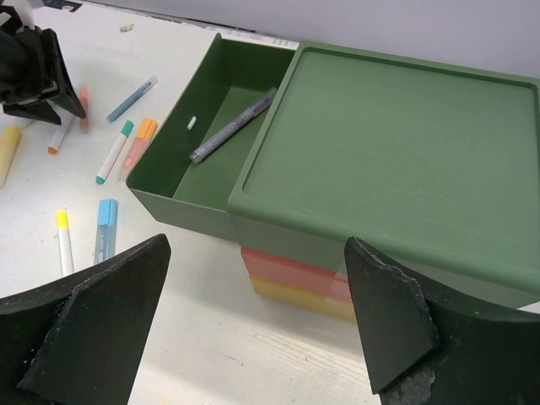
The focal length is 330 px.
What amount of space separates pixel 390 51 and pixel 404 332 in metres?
0.656

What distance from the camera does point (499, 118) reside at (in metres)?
0.243

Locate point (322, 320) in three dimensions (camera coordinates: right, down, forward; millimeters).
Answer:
(62, 133, 390)

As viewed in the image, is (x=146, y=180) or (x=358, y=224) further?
(x=146, y=180)

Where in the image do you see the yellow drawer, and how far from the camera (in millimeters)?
(295, 295), 357 millimeters

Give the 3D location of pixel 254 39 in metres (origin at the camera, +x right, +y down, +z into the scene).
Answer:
(-0.033, -0.346, 0.675)

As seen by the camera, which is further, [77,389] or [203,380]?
[203,380]

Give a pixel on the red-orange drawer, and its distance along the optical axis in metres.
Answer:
(287, 268), 0.286 metres

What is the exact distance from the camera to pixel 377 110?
0.843 feet

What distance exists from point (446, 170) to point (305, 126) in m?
0.105

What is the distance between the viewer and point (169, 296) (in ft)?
1.351

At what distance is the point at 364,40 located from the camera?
2.047 feet

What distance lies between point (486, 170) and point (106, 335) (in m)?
0.240

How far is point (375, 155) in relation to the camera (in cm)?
23.5

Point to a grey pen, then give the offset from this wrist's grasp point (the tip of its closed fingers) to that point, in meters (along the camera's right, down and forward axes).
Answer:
(232, 126), offset (-0.032, -0.098, 0.184)

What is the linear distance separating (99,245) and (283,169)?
1.082 feet

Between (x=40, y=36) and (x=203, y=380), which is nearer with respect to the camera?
(x=203, y=380)

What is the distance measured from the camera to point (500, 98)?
0.831ft

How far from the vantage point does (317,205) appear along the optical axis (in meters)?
0.217

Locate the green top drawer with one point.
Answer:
(168,190)

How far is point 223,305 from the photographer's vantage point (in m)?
0.404
